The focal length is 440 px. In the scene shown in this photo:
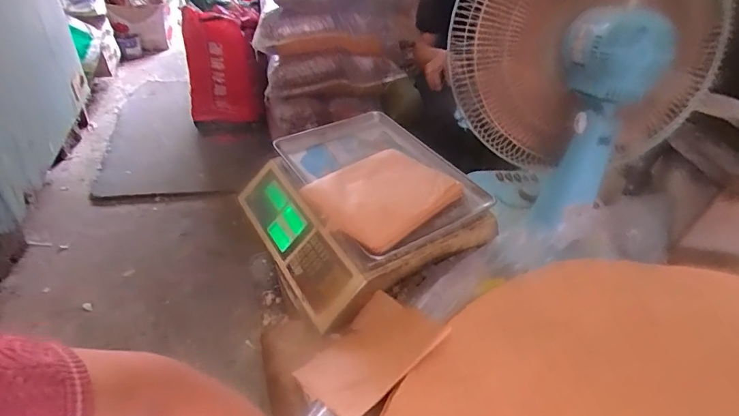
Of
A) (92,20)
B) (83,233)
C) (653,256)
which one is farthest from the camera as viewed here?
(92,20)

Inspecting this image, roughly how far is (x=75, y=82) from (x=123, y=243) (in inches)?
21.54

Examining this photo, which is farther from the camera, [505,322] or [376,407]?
[505,322]

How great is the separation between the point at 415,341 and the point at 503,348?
102 mm

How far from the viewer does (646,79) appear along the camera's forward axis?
1.907 ft

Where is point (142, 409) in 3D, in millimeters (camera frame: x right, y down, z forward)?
(-161, 143, 313)

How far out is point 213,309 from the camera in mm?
1244

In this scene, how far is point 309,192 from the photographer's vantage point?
2.116 ft

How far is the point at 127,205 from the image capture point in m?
1.48

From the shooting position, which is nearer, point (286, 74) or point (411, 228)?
point (411, 228)

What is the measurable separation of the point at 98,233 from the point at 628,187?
4.789ft

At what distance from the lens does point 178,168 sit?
1.66 m

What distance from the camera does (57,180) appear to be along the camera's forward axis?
1506mm

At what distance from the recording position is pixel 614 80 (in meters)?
0.58

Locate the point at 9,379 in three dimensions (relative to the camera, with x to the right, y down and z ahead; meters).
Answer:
(-0.186, 0.089, 0.227)

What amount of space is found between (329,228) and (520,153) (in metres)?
0.38

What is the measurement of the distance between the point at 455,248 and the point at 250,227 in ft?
3.01

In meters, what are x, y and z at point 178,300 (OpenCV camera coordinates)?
(-0.548, 0.265, 1.260)

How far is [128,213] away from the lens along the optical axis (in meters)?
1.47

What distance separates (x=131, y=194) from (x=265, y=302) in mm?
1072

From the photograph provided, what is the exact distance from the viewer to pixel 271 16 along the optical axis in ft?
4.59

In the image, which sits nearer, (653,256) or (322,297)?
(322,297)

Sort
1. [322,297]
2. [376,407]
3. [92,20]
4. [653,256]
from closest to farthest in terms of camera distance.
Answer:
[376,407], [322,297], [653,256], [92,20]
